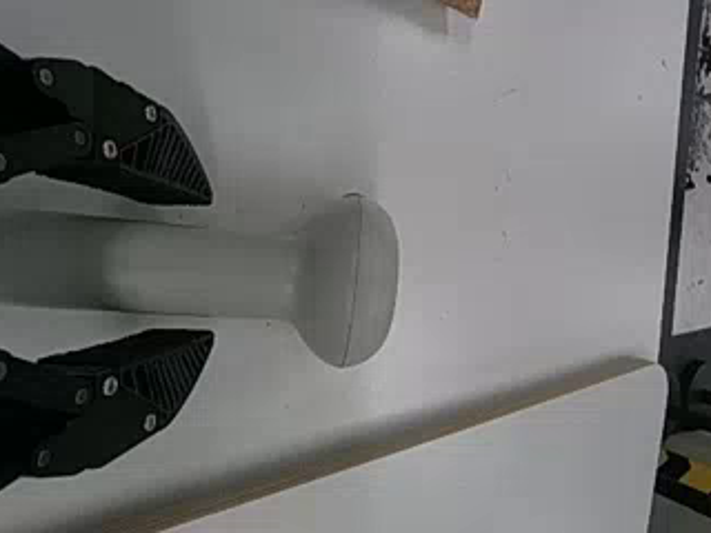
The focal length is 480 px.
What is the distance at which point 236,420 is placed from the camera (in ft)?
0.731

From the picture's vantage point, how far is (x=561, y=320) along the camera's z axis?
1.131ft

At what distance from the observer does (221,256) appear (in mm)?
174

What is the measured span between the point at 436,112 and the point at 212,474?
0.216 metres

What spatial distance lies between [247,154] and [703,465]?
228.3cm

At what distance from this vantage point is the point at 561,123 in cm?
32.4

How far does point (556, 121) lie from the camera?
0.321 metres

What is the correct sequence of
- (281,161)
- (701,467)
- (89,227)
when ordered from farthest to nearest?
(701,467) → (281,161) → (89,227)

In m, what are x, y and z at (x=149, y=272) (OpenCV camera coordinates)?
(-0.072, 0.002, 0.170)

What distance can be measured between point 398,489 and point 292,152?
0.599 feet

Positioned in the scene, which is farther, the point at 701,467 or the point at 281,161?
the point at 701,467

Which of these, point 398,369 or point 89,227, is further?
point 398,369

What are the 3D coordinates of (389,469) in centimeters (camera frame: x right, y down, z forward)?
(1.8, 10.6, 25.1)

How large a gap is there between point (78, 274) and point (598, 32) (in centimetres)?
36.0

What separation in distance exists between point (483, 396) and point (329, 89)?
0.209 m

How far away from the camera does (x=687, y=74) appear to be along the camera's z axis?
73.28 inches

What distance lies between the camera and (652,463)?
407 mm

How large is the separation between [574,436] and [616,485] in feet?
0.286

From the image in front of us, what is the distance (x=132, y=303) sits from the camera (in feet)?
0.571

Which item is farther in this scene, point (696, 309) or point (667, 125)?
point (696, 309)

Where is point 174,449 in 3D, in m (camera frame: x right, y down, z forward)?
(-0.078, 0.079, 0.209)

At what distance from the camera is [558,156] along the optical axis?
32.5cm

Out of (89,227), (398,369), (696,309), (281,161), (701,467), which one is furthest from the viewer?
(696,309)
